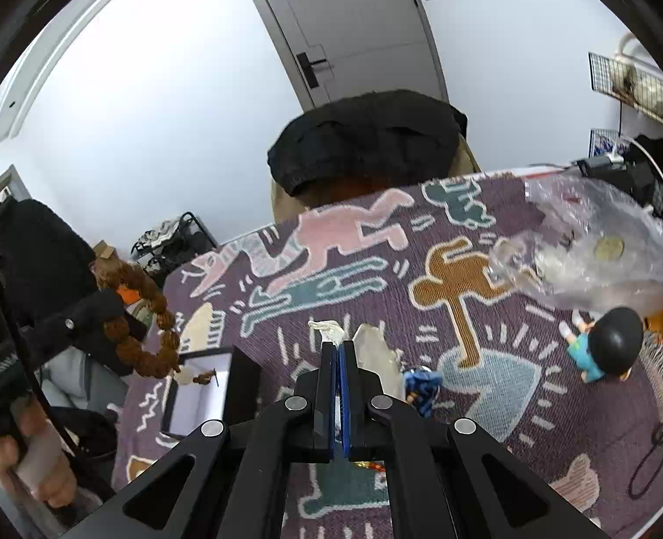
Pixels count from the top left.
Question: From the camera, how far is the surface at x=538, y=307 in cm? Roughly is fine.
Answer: ~24 centimeters.

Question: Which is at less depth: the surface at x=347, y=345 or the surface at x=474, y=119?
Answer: The surface at x=347, y=345.

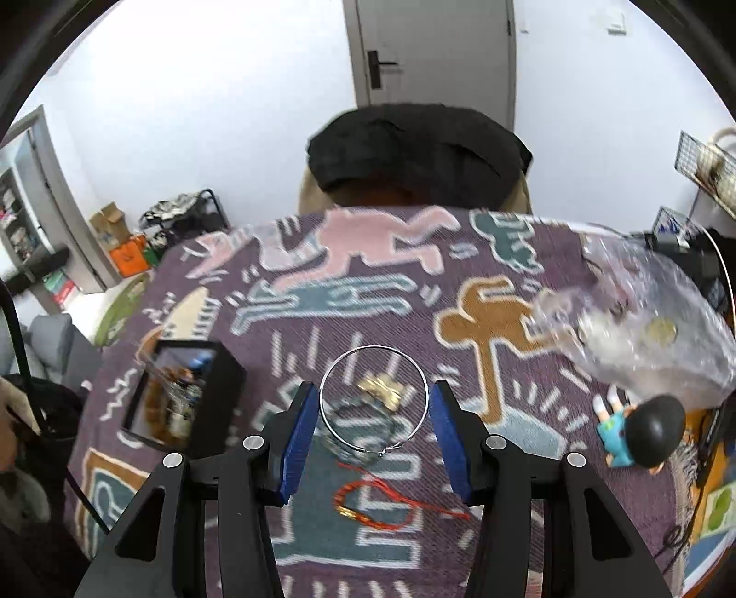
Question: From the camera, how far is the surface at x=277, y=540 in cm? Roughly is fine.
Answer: ~17 centimeters.

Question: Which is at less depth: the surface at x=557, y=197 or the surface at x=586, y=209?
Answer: The surface at x=586, y=209.

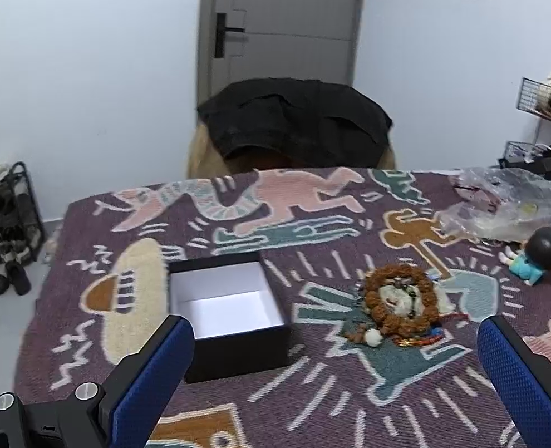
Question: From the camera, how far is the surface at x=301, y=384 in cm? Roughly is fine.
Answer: ~29 centimeters.

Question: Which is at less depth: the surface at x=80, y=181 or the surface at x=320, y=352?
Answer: The surface at x=320, y=352.

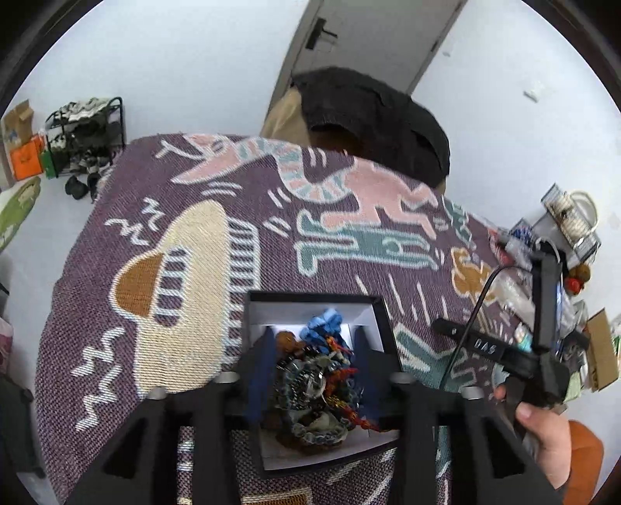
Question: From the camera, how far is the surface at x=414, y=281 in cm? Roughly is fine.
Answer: ~29 centimeters.

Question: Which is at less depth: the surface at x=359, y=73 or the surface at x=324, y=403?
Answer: The surface at x=324, y=403.

